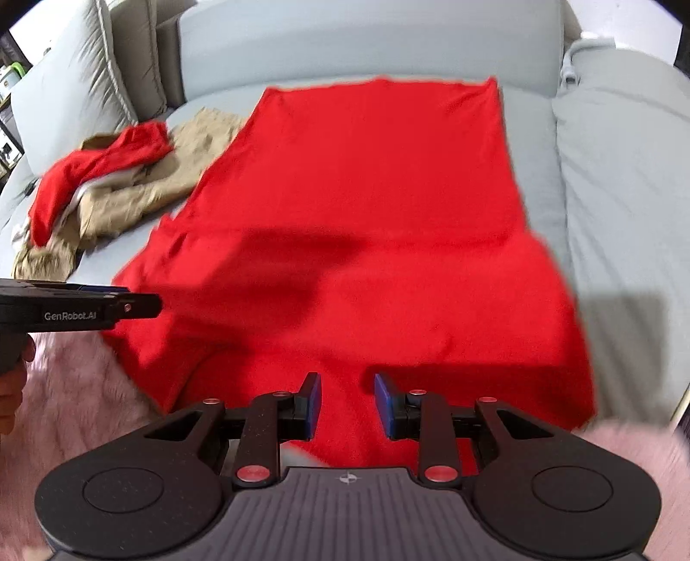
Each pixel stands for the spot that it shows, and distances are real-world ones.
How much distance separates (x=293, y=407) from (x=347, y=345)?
0.12 meters

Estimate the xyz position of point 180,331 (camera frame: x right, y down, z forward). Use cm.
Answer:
(-13.9, 2.3, 23.7)

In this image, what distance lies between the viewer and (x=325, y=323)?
219 millimetres

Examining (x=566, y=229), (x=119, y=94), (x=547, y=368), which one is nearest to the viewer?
(x=547, y=368)

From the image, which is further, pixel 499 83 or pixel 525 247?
pixel 499 83

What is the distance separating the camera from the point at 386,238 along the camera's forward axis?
0.813 feet

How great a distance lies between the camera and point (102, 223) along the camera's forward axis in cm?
30.8

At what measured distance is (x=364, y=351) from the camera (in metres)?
0.20

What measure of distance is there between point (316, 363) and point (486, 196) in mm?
233

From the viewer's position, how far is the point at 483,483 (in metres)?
0.05

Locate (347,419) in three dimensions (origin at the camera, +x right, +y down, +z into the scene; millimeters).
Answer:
(-1, 74, 196)

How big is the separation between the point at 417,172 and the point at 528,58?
377 mm

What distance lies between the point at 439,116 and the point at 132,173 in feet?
1.45

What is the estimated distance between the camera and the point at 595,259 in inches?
9.50

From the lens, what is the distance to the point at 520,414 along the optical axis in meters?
0.08

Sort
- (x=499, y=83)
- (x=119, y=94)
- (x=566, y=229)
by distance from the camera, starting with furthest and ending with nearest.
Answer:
(x=119, y=94), (x=499, y=83), (x=566, y=229)

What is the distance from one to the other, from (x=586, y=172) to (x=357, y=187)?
281 millimetres

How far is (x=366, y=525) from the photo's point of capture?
1.71 inches

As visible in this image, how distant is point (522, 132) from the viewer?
0.35 metres

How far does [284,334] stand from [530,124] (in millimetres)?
440

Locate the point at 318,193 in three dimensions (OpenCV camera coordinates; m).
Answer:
(-0.032, -0.115, 0.321)

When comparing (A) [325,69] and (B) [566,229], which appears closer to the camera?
(B) [566,229]

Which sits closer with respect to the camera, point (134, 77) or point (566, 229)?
point (566, 229)
